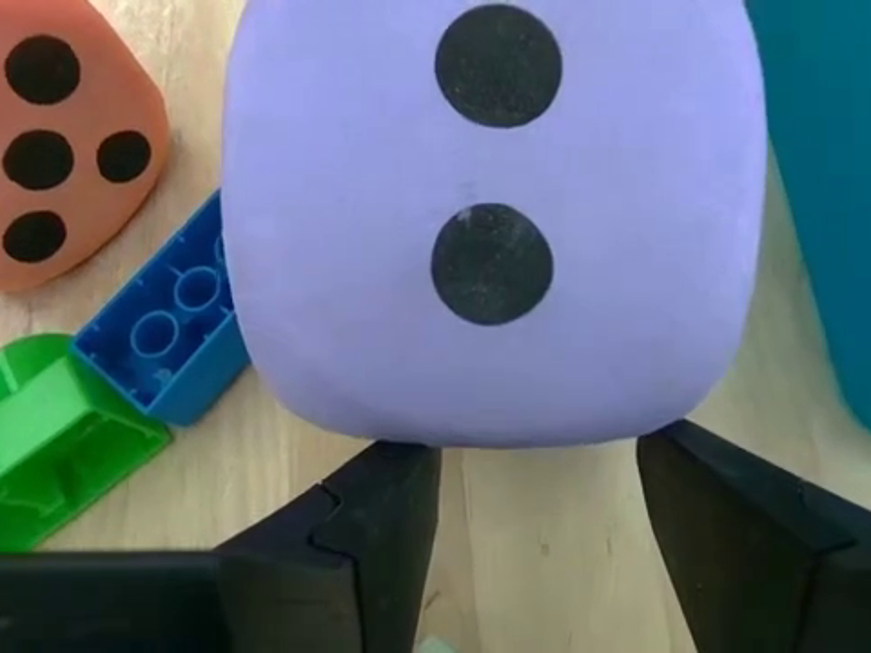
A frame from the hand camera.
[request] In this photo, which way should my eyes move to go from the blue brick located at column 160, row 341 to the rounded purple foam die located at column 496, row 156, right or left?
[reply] Right
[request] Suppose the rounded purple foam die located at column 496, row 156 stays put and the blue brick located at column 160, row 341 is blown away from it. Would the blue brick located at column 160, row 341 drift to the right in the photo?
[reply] No
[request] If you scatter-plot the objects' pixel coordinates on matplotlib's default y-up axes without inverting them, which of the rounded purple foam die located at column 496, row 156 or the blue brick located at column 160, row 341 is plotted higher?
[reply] The blue brick
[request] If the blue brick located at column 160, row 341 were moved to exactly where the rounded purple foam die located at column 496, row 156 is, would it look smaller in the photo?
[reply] No
